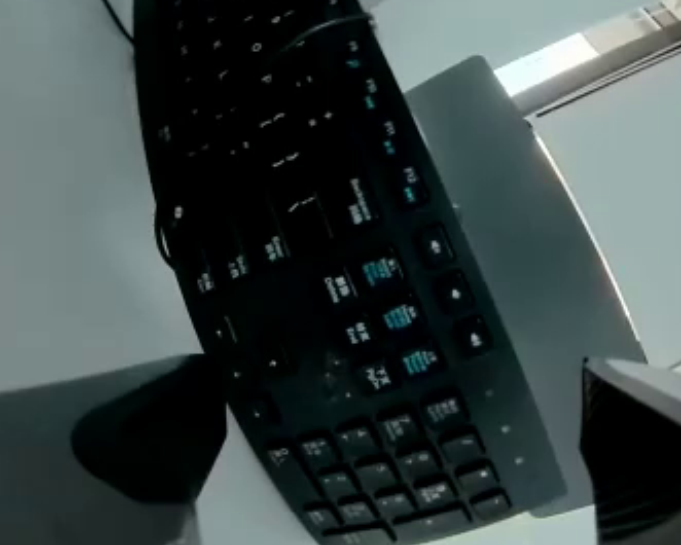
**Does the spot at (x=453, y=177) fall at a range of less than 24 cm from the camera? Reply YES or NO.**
NO

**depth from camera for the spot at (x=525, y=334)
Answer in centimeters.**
About 40.7 cm.

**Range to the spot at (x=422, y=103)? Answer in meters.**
About 0.513 m from the camera.

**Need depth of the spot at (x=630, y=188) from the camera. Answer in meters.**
Somewhere near 0.496 m.

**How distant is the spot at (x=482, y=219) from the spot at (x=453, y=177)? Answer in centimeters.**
8.8 cm

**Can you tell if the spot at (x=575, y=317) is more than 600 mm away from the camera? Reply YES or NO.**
NO

